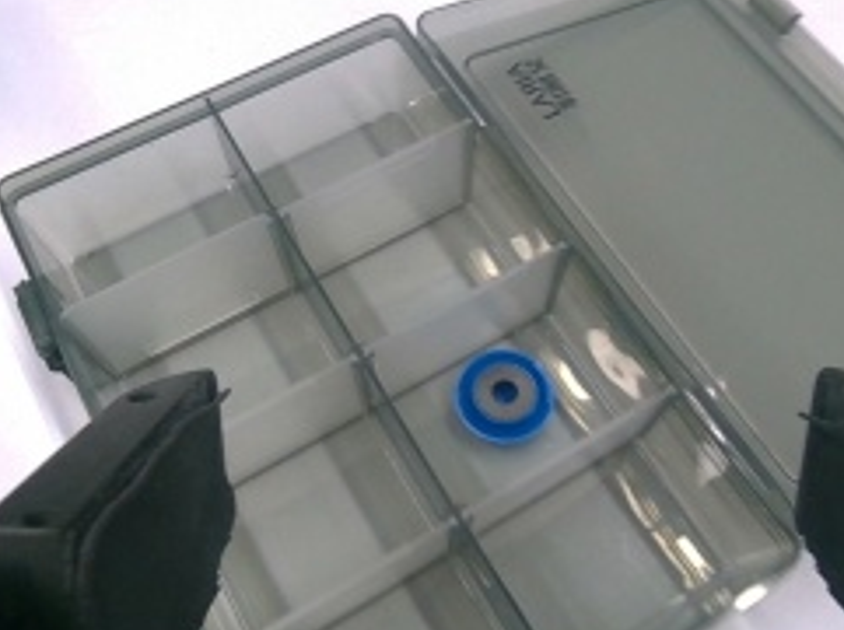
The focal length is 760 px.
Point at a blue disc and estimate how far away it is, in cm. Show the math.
Position in the image: (502, 390)
Edges: (457, 397), (551, 397)
Apparent span = 551 − 457 = 94 px
Real span ≈ 2.8 cm
Distance from the camera = focal length × real span / apparent span = 760 × 2.8 / 94 = 22.6 cm
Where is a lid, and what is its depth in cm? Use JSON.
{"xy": [782, 229], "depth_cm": 25.5}
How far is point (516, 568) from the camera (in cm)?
21.5
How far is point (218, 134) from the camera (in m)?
0.230
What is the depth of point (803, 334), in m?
0.240
